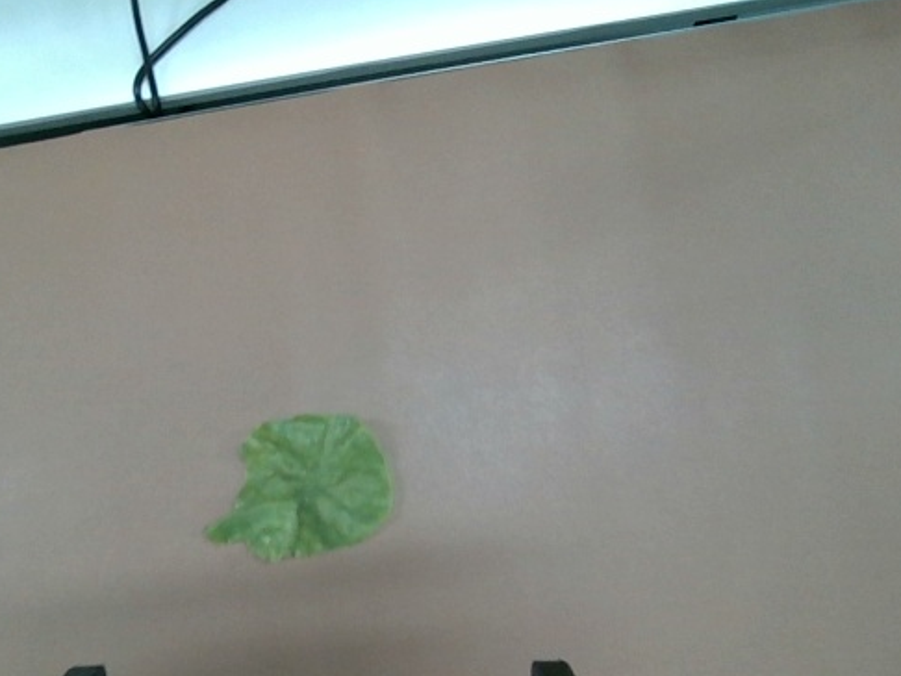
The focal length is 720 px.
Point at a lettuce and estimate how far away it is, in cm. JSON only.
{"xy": [306, 488], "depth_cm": 53.6}
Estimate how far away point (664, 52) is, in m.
0.562
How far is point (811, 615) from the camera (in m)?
0.509
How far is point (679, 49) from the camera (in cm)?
56.2
